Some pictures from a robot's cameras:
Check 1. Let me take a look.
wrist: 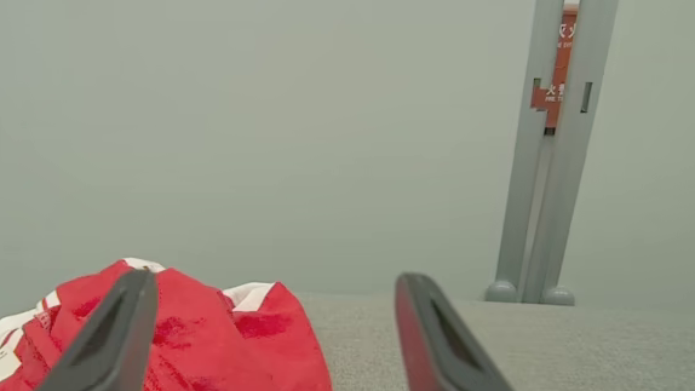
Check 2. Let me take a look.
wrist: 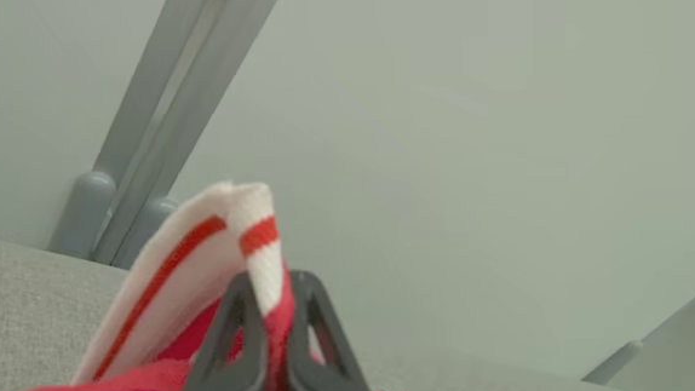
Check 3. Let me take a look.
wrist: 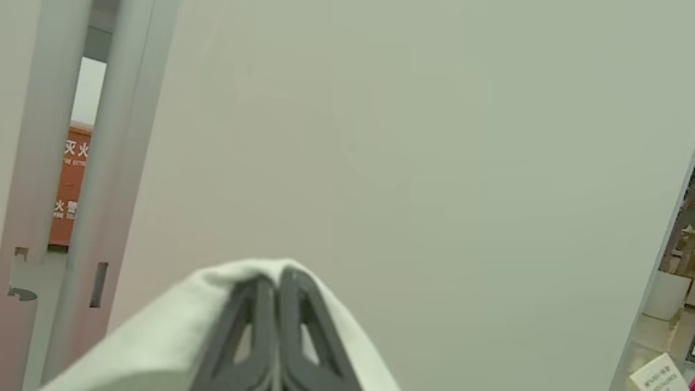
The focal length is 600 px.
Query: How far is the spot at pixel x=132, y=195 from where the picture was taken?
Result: approximately 414 mm
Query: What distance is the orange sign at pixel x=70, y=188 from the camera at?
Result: approximately 393 mm
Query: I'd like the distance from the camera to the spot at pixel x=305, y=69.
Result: approximately 496 mm
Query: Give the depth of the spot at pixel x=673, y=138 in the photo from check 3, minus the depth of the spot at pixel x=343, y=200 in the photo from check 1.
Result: 228 mm
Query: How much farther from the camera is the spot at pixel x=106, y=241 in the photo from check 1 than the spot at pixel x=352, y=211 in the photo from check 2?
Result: 110 mm
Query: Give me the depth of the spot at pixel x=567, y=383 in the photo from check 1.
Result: approximately 378 mm
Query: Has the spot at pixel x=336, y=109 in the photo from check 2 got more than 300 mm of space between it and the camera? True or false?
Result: true
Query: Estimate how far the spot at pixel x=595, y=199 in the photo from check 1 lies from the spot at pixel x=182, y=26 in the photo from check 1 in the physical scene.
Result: approximately 546 mm
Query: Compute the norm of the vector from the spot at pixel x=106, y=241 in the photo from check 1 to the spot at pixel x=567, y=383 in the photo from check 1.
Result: approximately 639 mm
